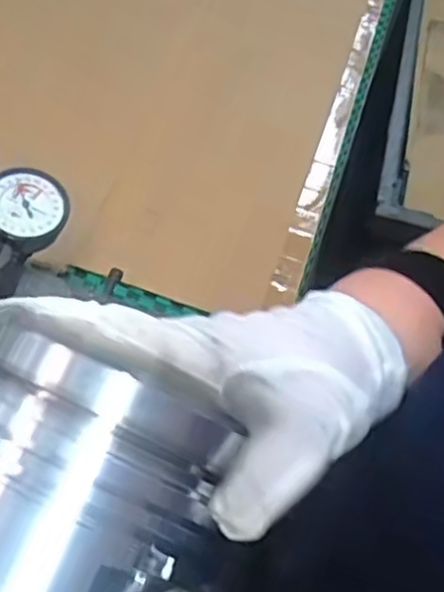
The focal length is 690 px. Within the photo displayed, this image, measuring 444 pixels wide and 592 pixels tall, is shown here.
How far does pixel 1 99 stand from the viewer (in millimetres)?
1058

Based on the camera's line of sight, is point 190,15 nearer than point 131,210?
Yes

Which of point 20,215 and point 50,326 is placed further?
point 20,215

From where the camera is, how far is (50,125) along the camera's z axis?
1.102m

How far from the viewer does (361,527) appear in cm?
26.3

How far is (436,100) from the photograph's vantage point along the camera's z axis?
1115 mm

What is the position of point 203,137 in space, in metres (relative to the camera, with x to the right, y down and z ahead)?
(-0.030, -0.256, 1.089)

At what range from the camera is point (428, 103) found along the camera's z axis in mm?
1102

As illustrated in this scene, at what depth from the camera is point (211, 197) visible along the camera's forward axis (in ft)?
3.788

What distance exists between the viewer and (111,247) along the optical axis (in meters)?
1.251

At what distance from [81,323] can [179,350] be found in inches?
1.44

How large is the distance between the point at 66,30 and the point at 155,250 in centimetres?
42.0

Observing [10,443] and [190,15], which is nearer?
[10,443]

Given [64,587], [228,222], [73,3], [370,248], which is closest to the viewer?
[64,587]

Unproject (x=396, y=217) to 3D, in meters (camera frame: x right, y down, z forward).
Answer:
(0.210, -0.097, 0.844)

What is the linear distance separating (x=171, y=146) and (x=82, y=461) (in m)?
0.968

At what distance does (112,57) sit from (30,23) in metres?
0.137

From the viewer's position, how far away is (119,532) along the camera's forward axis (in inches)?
7.44

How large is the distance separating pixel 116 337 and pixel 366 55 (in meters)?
0.702

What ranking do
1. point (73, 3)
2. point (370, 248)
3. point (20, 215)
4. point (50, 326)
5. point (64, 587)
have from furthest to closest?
point (73, 3), point (370, 248), point (20, 215), point (50, 326), point (64, 587)

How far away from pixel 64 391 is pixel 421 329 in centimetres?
16.0

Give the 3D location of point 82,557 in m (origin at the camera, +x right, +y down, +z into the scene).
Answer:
(-0.037, 0.068, 0.185)

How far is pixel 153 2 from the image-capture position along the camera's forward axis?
3.276 feet
